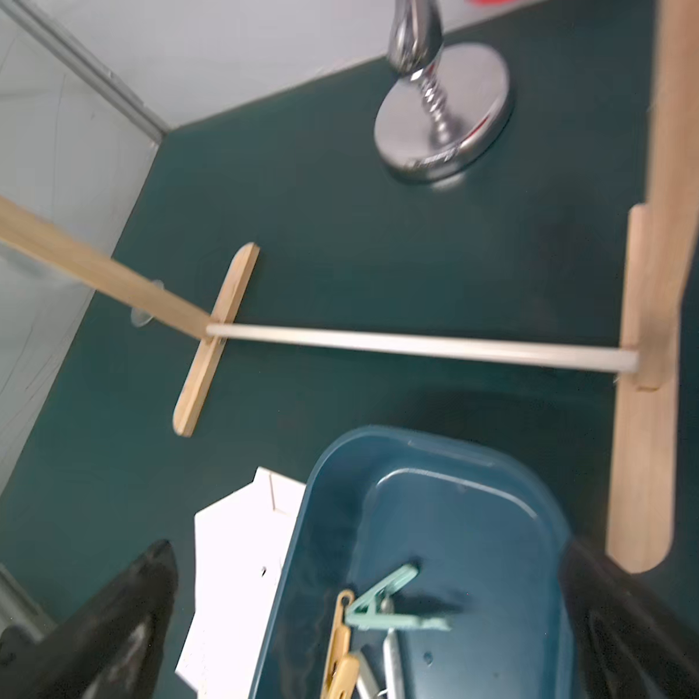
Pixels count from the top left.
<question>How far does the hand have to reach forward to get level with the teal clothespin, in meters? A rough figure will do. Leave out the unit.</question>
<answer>0.10</answer>
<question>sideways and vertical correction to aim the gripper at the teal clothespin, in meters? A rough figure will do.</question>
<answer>0.00 left, 0.20 down</answer>
